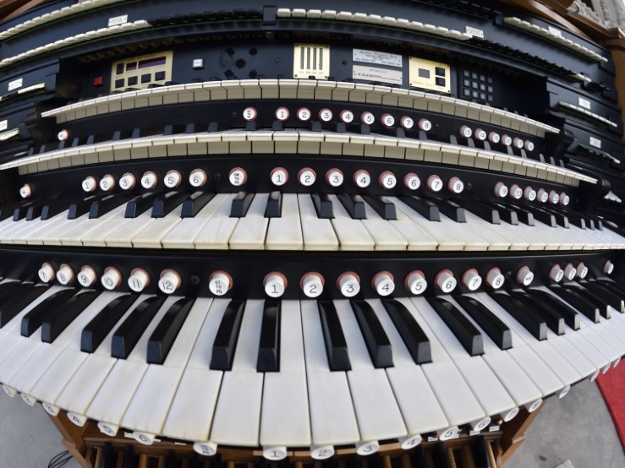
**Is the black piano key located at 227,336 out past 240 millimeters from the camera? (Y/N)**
N

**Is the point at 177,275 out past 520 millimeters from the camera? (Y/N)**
N

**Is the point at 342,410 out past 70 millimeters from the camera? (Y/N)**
Y

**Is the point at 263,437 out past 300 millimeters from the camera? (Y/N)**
N

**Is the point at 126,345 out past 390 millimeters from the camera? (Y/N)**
N

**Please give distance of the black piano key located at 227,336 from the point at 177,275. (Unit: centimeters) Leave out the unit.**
7.5

